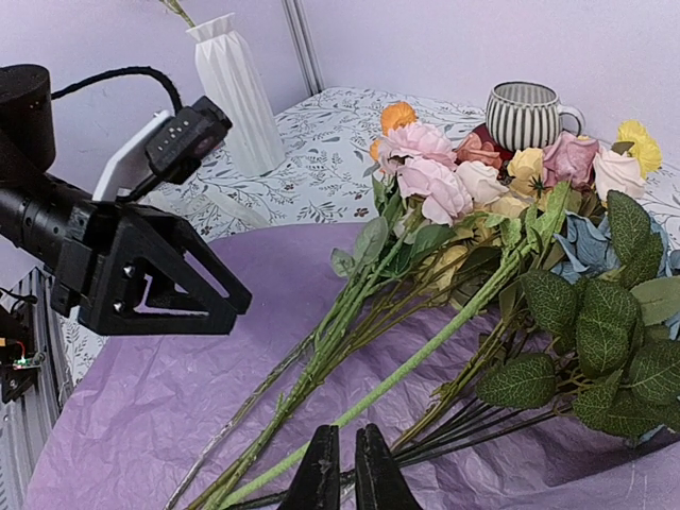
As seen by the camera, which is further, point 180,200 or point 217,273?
point 180,200

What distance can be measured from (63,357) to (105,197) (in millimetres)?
307

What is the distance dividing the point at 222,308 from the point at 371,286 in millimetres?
114

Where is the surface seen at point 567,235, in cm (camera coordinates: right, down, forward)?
(15.3, -1.2, 21.2)

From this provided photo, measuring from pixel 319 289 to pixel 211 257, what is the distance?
0.417 ft

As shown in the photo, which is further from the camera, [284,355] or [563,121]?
[563,121]

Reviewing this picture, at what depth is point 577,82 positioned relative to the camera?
394 mm

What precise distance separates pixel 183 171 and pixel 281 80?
65.1cm

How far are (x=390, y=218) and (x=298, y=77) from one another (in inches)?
25.21

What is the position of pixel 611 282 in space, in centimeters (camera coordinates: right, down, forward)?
(15.9, 1.7, 17.2)

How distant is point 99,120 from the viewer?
20.73 inches

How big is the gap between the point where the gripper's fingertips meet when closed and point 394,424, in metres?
0.153

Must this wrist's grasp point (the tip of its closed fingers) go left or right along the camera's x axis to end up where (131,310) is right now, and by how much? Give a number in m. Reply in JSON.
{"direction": "left", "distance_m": 0.117}

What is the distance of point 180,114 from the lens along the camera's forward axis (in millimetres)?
182

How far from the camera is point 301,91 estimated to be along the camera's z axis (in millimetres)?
805

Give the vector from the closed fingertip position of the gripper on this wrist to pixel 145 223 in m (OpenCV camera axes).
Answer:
(-0.104, -0.068, 0.076)

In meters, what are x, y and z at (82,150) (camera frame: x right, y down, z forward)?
(-0.473, -0.187, 0.525)

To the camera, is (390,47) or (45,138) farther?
(390,47)

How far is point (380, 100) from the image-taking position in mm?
651

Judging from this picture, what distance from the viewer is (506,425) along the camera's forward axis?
7.93 inches

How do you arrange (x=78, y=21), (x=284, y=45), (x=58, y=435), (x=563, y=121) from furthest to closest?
1. (x=284, y=45)
2. (x=78, y=21)
3. (x=563, y=121)
4. (x=58, y=435)

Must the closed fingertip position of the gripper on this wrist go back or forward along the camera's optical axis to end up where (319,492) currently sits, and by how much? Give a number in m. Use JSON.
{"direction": "back", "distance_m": 0.032}

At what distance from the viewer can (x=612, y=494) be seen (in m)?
0.143

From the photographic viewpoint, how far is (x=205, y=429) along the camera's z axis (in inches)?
9.86

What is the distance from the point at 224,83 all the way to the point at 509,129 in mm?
365

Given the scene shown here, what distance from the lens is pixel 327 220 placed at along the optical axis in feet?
1.358

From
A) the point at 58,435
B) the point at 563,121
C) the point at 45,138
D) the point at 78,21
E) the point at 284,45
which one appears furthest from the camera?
the point at 284,45
